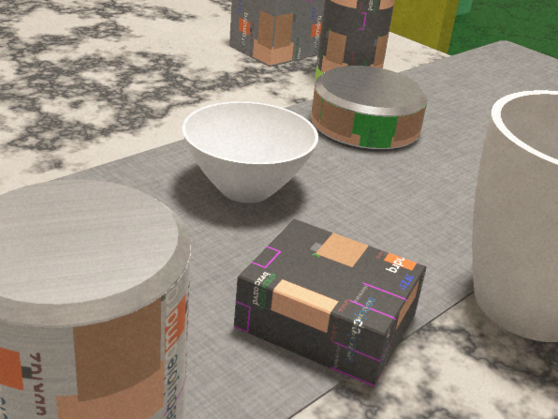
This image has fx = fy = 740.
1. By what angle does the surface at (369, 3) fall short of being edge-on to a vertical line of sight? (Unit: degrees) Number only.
0
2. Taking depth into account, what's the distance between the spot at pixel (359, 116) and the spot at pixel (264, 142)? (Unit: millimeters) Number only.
76
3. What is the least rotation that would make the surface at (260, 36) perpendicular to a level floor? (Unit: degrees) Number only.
0
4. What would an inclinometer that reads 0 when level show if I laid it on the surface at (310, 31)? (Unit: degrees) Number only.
90
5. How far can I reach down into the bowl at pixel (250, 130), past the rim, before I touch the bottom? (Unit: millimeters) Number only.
36
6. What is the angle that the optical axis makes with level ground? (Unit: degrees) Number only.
33
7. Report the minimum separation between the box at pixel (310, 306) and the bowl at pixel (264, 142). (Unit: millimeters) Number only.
43
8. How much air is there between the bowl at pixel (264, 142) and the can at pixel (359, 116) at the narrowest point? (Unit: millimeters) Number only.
55
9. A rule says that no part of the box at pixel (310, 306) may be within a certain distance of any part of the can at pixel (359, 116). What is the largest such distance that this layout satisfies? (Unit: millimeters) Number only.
151
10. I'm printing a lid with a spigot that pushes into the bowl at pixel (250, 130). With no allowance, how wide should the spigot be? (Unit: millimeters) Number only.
79
